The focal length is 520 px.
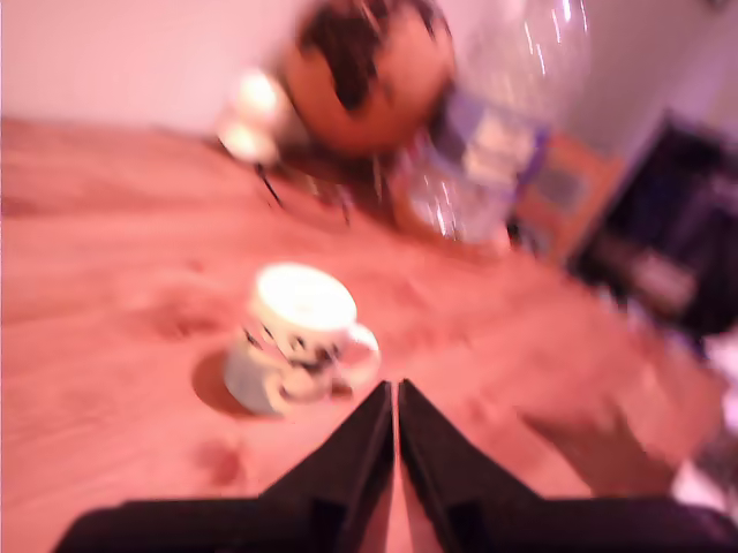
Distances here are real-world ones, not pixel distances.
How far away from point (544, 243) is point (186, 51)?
754 millimetres

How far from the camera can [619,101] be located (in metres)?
1.583

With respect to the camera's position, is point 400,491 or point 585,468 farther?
point 585,468

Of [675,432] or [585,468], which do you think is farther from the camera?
[675,432]

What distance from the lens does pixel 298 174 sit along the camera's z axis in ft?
2.660

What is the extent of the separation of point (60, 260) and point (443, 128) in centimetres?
48.5

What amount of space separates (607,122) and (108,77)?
1.434m

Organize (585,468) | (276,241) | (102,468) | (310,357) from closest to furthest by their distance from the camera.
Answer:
1. (102,468)
2. (310,357)
3. (585,468)
4. (276,241)

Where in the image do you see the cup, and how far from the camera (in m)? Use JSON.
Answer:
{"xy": [298, 339], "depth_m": 0.349}

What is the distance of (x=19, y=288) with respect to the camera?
38.6cm

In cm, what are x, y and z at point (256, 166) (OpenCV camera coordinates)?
(-18.5, -17.9, 77.5)

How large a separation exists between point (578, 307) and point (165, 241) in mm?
574

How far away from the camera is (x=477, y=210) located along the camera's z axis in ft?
2.338

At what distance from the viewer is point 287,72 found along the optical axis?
763mm

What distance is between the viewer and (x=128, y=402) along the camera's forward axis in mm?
337

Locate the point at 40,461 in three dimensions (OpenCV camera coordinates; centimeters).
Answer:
(-18.5, 9.5, 28.4)

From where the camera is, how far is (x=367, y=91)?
69.1cm

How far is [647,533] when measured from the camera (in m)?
0.052
